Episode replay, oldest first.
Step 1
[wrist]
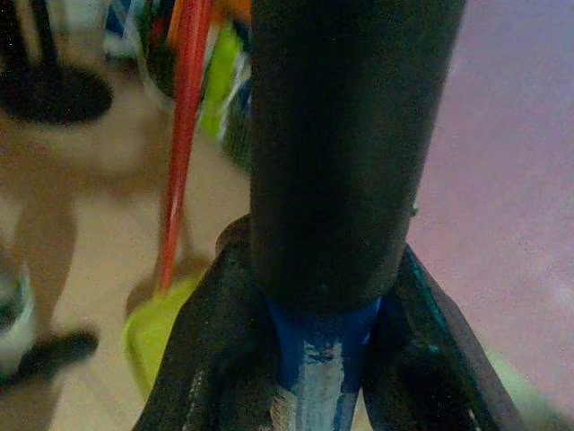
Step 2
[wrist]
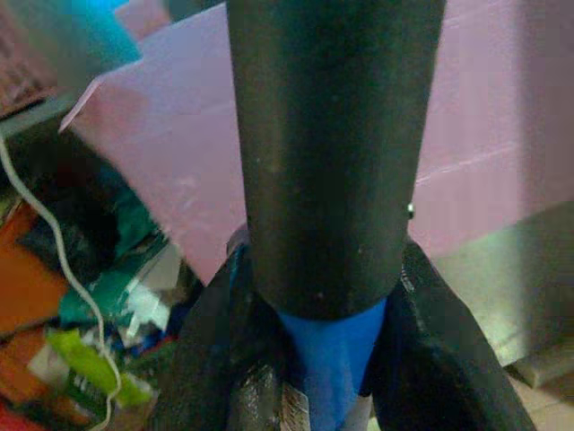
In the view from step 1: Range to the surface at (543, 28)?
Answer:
Somewhere near 30.5 centimetres.
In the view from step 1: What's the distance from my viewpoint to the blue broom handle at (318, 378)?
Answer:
6.6 centimetres from the camera.
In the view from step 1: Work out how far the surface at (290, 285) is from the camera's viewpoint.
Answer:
The camera is 5.6 centimetres from the surface at (290, 285).
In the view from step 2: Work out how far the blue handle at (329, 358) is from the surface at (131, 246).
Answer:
approx 80.7 centimetres
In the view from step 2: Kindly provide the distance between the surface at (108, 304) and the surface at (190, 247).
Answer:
Approximately 38.2 centimetres.
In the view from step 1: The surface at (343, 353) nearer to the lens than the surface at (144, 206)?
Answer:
Yes.
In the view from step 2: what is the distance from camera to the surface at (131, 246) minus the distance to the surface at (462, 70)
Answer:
Close to 42.9 centimetres.
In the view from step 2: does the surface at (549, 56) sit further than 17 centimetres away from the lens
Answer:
Yes.
